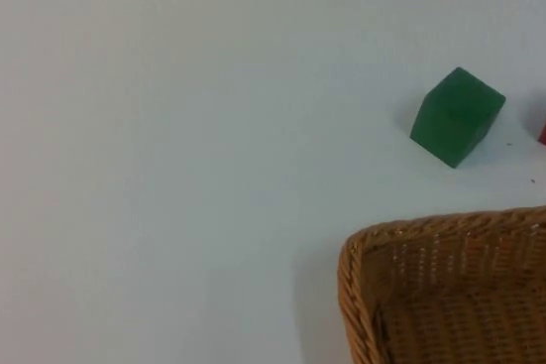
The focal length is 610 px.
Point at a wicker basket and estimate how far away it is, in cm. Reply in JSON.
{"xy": [488, 319], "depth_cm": 43.2}
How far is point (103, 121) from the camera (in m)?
0.492
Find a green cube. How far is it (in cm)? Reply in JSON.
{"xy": [457, 114], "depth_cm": 47.5}
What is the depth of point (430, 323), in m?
0.426
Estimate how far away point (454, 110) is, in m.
0.476
